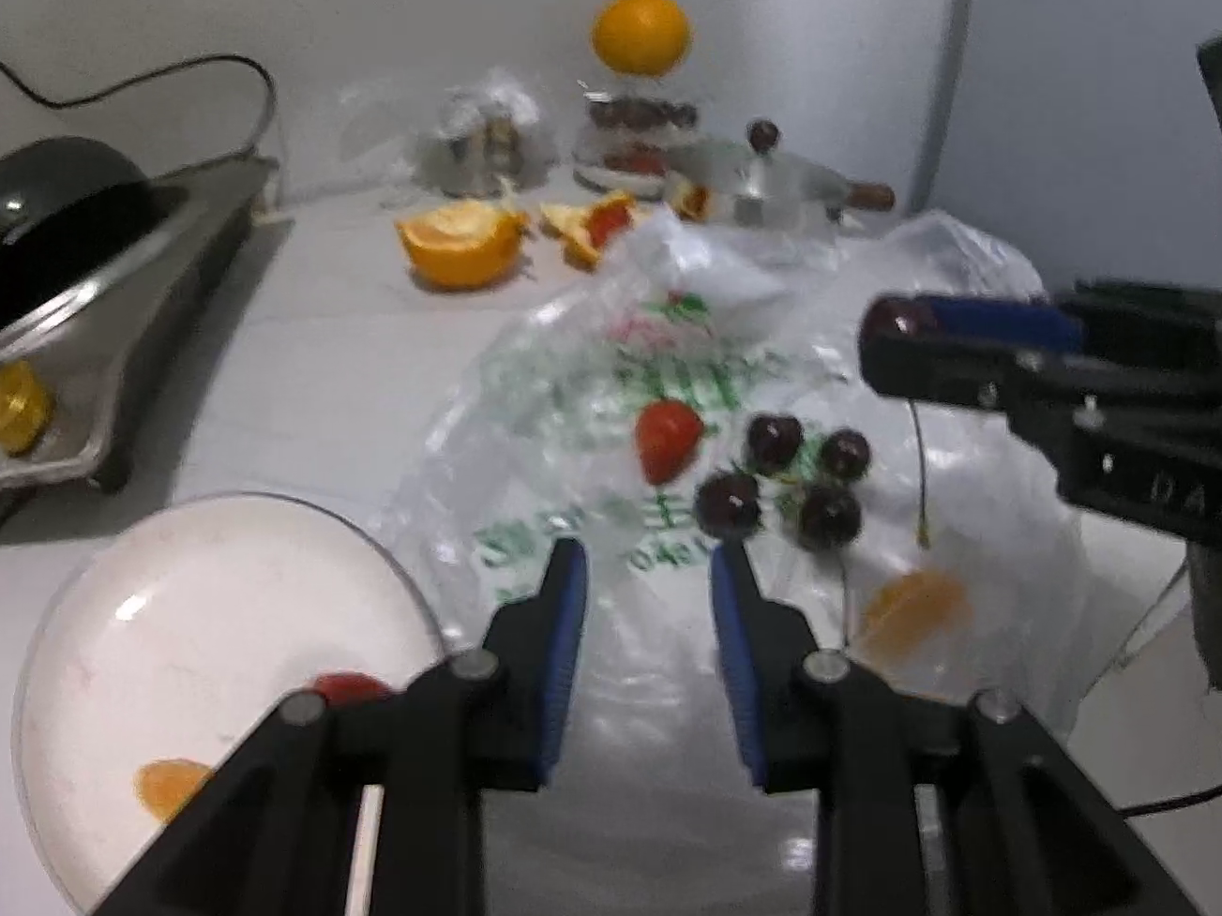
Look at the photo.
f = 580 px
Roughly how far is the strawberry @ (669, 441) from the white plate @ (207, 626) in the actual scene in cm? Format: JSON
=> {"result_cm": 21.1}
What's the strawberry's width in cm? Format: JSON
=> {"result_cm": 3.0}
